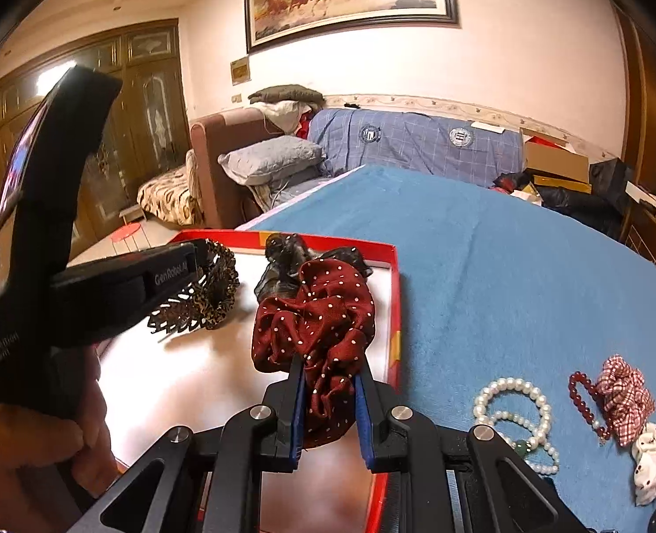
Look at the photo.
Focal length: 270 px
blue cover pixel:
(508, 272)
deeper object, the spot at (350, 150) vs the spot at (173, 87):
the spot at (173, 87)
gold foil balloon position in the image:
not visible
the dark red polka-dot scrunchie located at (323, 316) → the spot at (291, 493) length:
0.11 m
